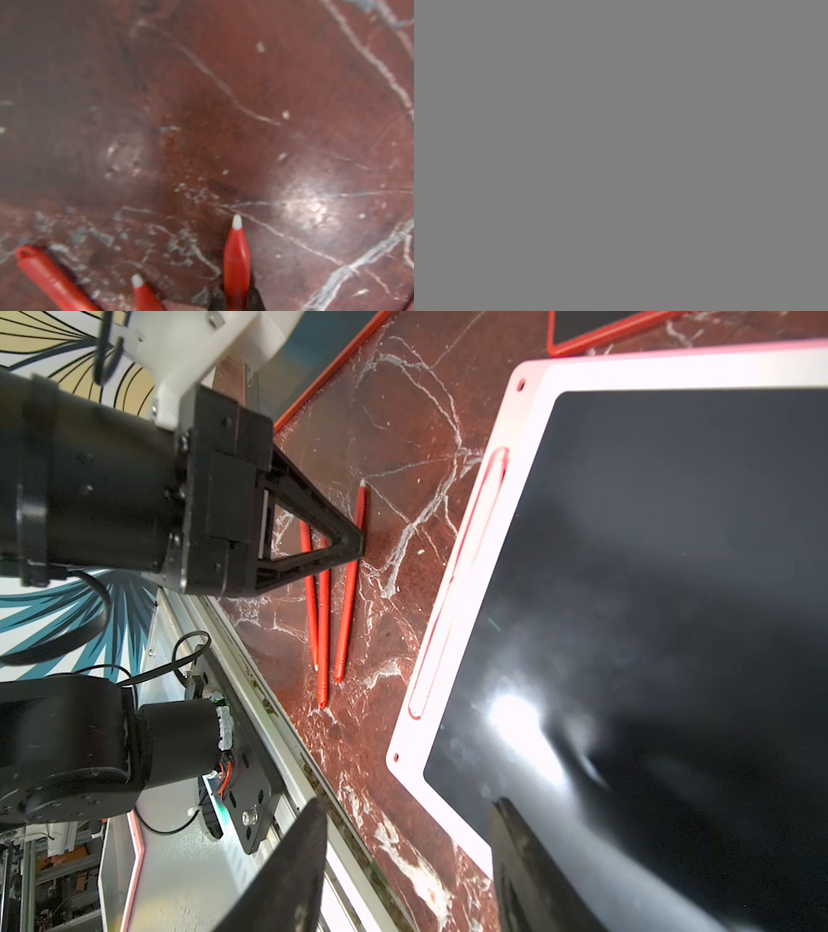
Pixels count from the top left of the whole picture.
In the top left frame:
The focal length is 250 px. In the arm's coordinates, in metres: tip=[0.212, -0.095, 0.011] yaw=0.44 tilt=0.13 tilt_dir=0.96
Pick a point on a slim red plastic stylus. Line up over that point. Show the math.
Slim red plastic stylus: pixel (236, 256)
Going straight down, the gripper lands at: (235, 297)
Gap right in the picture ~ -0.001 m
Gap up in the picture ~ 0.022 m
Picture right, in the arm's axes = (cos(yaw), sin(yaw)) = (cos(0.44), sin(0.44)) = (0.905, 0.426)
Picture up, in the arm's axes = (-sin(yaw), cos(yaw)) = (-0.426, 0.905)
Move = gap right * picture right + gap up * picture up = -0.001 * (0.905, 0.426) + 0.022 * (-0.426, 0.905) = (-0.010, 0.019) m
New position = tip + move = (0.212, -0.095) + (-0.010, 0.019) = (0.202, -0.076) m
Distance to move = sqrt((-0.010)**2 + 0.019**2) = 0.021 m
Lined up before the move (within 0.02 m)? 0.021 >= 0.02, so no
